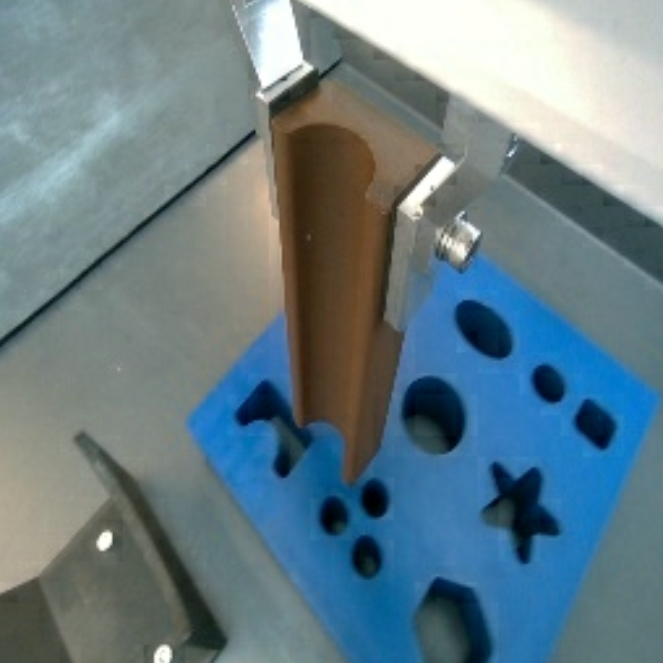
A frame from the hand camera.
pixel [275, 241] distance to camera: 41cm.
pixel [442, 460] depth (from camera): 26cm.
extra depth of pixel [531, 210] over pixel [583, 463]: 15cm.
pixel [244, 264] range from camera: 40cm.
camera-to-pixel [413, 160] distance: 12cm.
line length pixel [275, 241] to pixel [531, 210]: 26cm.
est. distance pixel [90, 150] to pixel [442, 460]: 39cm.
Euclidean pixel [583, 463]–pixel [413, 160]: 22cm.
